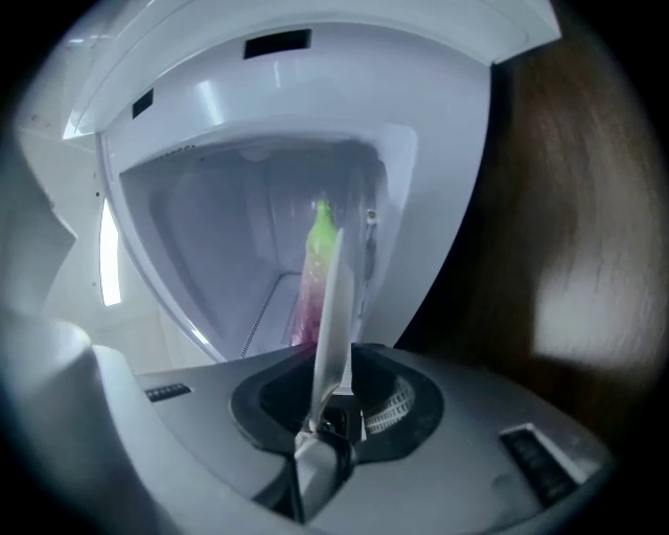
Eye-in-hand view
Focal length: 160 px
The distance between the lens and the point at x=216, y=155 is 110 millimeters.
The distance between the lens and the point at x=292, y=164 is 248 millimeters.
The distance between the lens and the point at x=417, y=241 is 66 millimeters.
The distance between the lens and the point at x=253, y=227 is 273 millimeters.
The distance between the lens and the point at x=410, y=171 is 50 millimeters.
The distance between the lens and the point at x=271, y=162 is 243 millimeters.
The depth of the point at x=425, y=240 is 65 millimeters.
